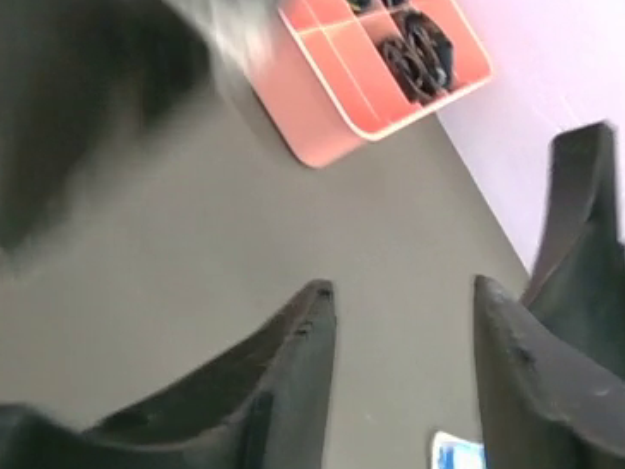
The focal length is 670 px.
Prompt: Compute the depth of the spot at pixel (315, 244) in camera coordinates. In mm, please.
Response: 612

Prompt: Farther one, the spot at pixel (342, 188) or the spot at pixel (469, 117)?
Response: spot at pixel (469, 117)

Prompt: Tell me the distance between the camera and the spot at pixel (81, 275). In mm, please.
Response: 469

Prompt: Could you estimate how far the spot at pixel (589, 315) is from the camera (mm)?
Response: 177

